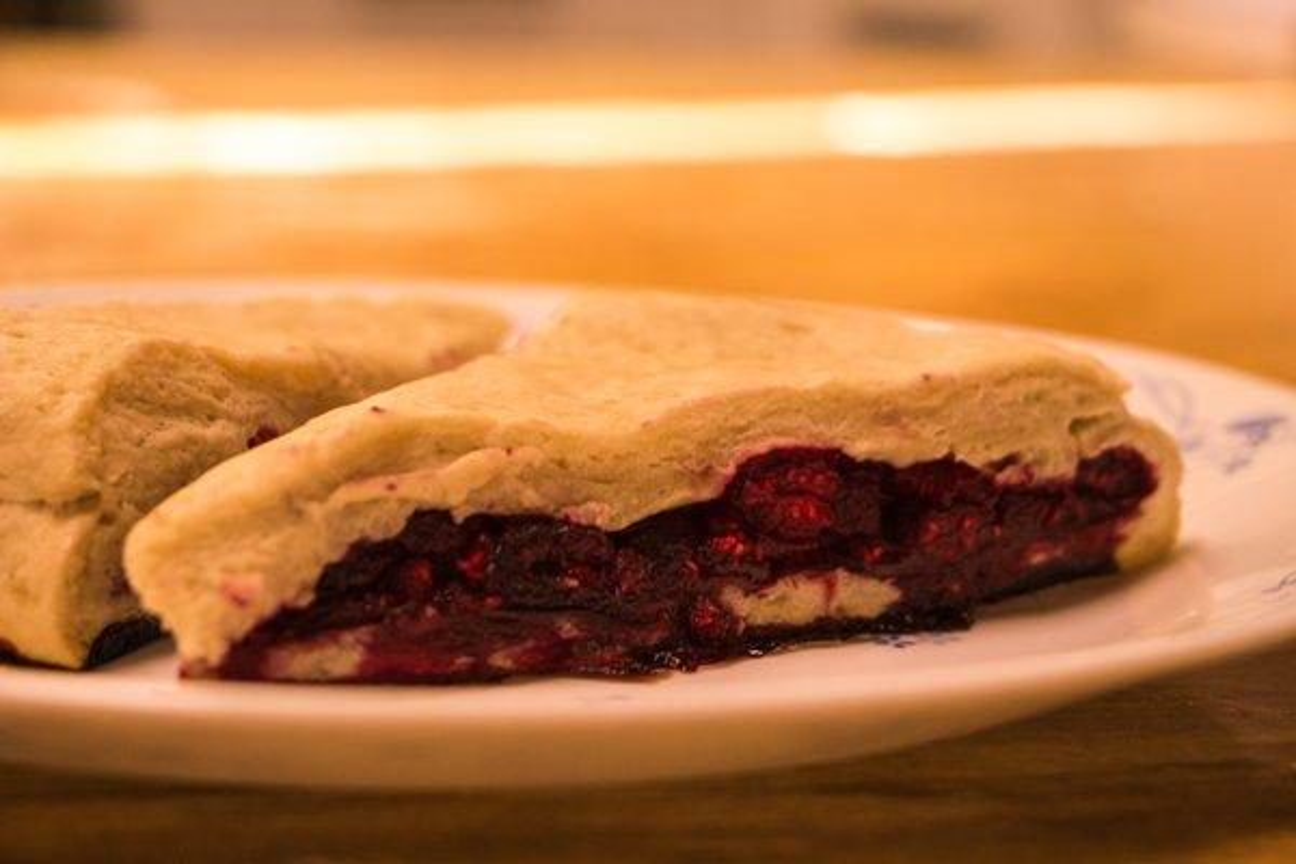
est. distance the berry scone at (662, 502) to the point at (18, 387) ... 0.07 m
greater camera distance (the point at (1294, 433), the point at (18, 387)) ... The point at (1294, 433)
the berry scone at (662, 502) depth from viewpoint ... 0.27 m
